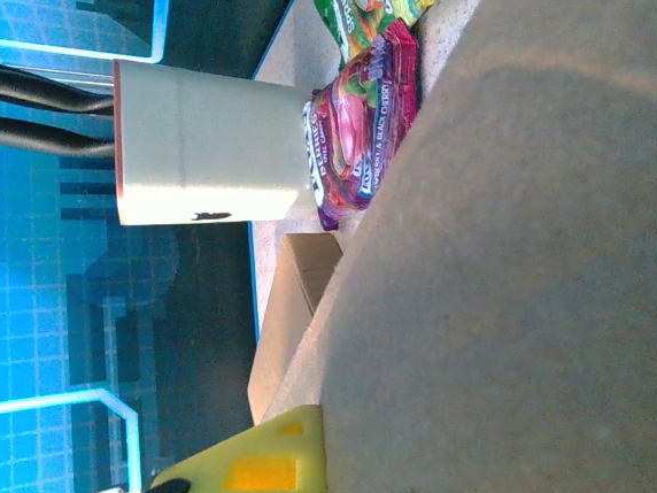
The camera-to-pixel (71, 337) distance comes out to 695 millimeters.
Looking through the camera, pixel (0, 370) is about 652 millimeters away.
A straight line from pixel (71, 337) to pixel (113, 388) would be 105 millimeters long.
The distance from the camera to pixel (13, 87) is 344 millimeters.
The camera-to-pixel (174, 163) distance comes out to 378 millimeters.
